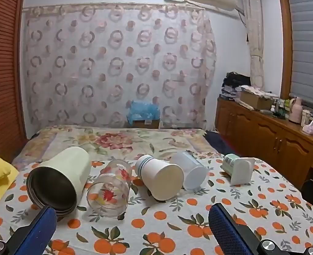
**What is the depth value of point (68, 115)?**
206.7cm

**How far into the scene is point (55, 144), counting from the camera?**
108.6cm

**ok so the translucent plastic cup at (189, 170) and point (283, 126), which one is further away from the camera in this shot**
Point (283, 126)

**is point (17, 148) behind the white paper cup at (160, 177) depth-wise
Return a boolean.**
True

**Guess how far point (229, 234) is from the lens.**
7.9cm

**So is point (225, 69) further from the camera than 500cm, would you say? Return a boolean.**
False

